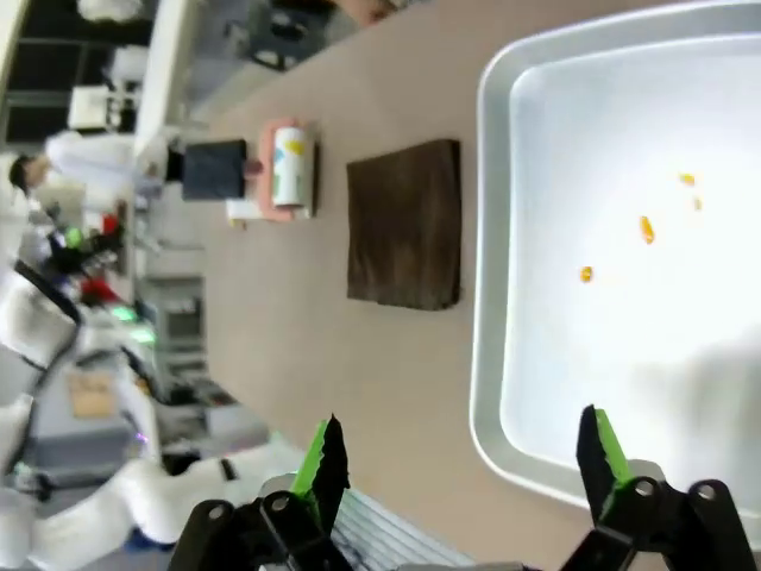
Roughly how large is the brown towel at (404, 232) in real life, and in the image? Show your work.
Real span ≈ 15.7 cm
Endpoints: (404, 150), (404, 306)
Apparent span = 306 − 150 = 156 px
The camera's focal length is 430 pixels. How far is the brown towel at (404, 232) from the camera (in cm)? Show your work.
Distance = focal length × real span / apparent span = 430 × 15.7 / 156 = 43.3 cm
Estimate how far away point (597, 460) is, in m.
0.10
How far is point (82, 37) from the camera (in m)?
3.68
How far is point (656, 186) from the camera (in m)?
0.25
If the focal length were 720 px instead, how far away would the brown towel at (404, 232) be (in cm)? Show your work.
Distance = focal length × real span / apparent span = 720 × 15.7 / 156 = 72.5 cm
